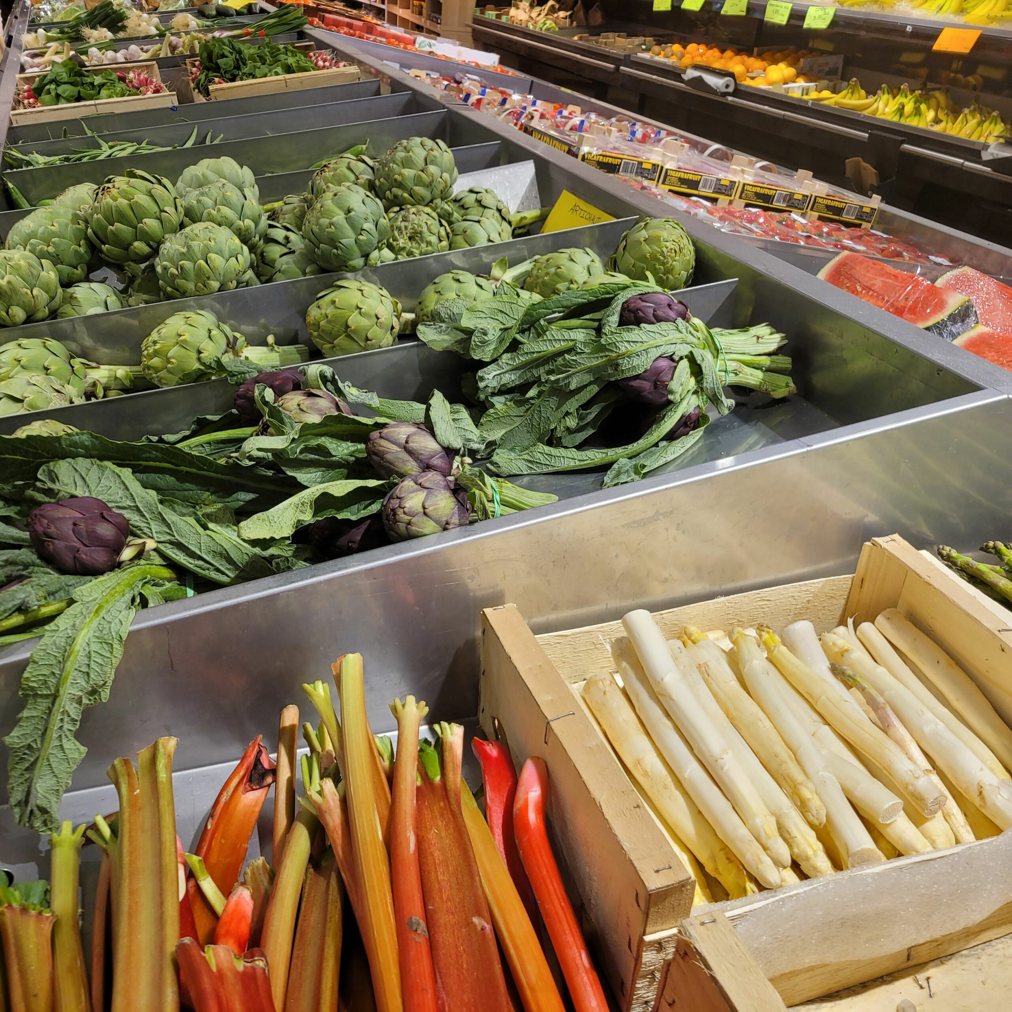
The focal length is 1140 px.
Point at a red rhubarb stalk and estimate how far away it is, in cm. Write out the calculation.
Position in the image: (232, 829)
Opposite edges: (197, 934), (260, 738)
Size in the image = √((260 - 197)² + (934 - 738)²) = 206 px
Physical size ≈ 15.1 cm
Depth = focal length · physical size / size in the image = 1140 · 15.1 / 206 = 83.6 cm
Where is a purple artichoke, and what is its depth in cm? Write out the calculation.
Position in the image: (79, 535)
Opposite edges: (28, 525), (125, 544)
Size in the image = √((125 - 28)² + (544 - 525)²) = 99 px
Physical size ≈ 7.7 cm
Depth = focal length · physical size / size in the image = 1140 · 7.7 / 99 = 88.7 cm
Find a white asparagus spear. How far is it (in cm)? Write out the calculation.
Position in the image: (703, 732)
Opposite edges: (629, 612), (786, 867)
Size in the image = √((786 - 629)² + (867 - 612)²) = 299 px
Physical size ≈ 22.8 cm
Depth = focal length · physical size / size in the image = 1140 · 22.8 / 299 = 86.9 cm
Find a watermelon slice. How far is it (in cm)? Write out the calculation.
Position in the image: (902, 293)
Opposite edges: (827, 265), (973, 324)
Size in the image = √((973 - 827)² + (324 - 265)²) = 157 px
Physical size ≈ 19.2 cm
Depth = focal length · physical size / size in the image = 1140 · 19.2 / 157 = 139.4 cm
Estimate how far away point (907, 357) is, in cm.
105.7
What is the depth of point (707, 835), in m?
0.84
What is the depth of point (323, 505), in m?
0.96
